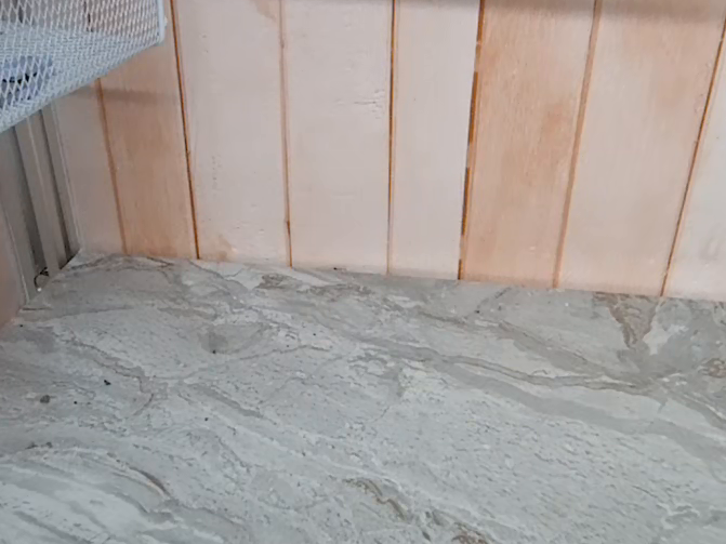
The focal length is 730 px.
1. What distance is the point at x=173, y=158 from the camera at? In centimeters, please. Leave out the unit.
47.1
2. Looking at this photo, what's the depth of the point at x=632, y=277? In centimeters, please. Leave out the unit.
46.6
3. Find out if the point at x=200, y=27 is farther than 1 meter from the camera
no
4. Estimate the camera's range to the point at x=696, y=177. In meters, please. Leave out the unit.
0.437
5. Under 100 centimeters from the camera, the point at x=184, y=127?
yes
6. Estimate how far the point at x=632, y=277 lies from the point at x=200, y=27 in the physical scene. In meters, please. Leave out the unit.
0.302
